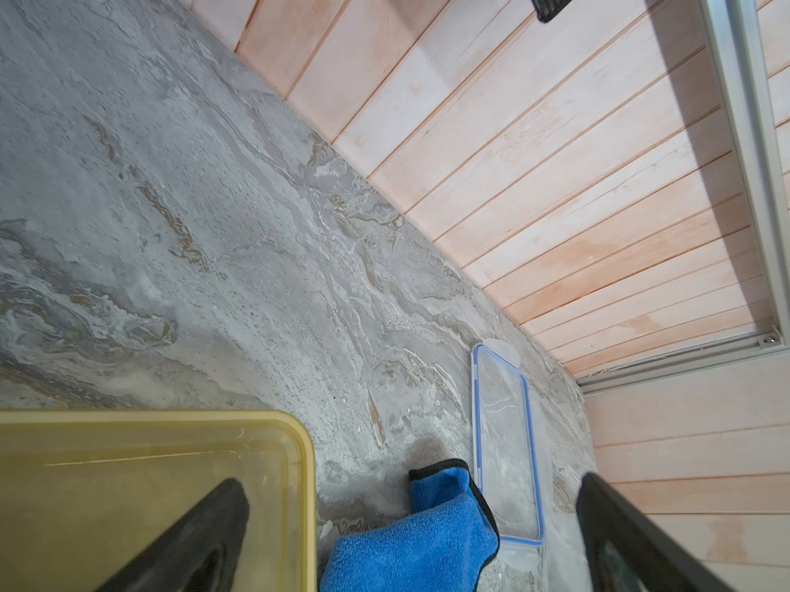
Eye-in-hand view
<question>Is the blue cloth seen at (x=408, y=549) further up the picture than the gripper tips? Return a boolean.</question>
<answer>False</answer>
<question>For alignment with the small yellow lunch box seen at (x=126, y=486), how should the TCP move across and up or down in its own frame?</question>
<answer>6.2 inches to the left; 3.1 inches down</answer>
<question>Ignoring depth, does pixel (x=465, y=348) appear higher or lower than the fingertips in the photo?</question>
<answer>Higher</answer>
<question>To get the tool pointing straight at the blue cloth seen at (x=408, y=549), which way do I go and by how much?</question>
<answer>0.1 inches to the left; 6.8 inches down</answer>
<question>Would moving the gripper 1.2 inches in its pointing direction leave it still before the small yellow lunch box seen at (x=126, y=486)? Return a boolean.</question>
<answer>True</answer>
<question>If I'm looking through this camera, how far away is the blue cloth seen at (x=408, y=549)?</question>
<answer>9.6 inches</answer>
